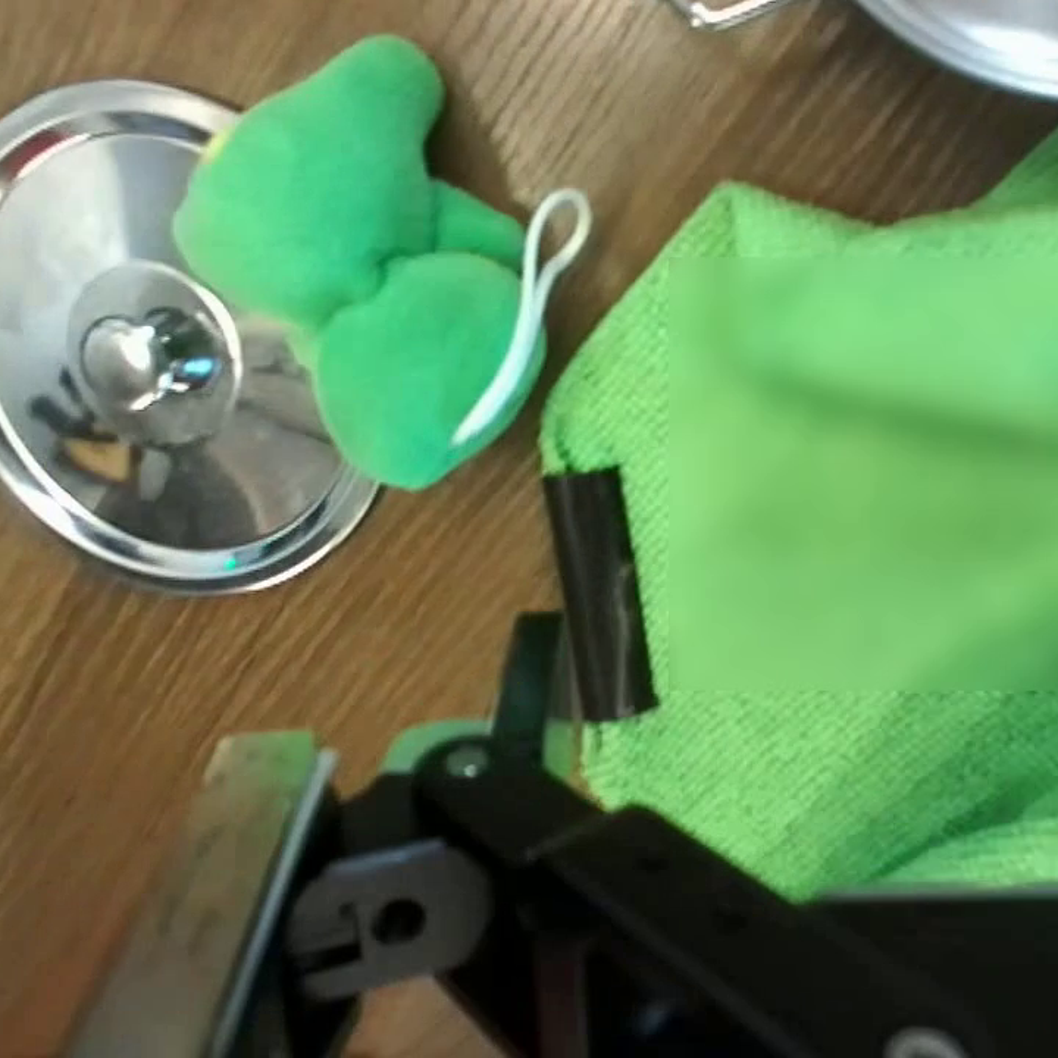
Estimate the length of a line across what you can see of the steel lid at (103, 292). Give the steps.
Actual span ≈ 9.9 cm
Endpoints: (31, 102), (217, 591)
Apparent span = √((217 − 31)² + (591 − 102)²) = 523 px
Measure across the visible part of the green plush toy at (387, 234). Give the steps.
Actual span ≈ 6.1 cm
Endpoints: (275, 95), (522, 400)
Apparent span = √((522 − 275)² + (400 − 95)²) = 392 px
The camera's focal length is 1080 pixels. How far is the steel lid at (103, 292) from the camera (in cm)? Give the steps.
Distance = focal length × actual span / apparent span = 1080 × 9.9 / 523 = 20.4 cm
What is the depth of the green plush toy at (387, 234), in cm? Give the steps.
Distance = focal length × actual span / apparent span = 1080 × 6.1 / 392 = 16.8 cm
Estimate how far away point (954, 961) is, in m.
0.09
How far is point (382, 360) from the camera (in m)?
0.17
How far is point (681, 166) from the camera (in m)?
0.19
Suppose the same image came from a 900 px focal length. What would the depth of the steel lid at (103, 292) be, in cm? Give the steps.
Distance = focal length × actual span / apparent span = 900 × 9.9 / 523 = 17.0 cm
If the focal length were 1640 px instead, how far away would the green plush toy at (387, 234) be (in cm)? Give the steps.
Distance = focal length × actual span / apparent span = 1640 × 6.1 / 392 = 25.5 cm
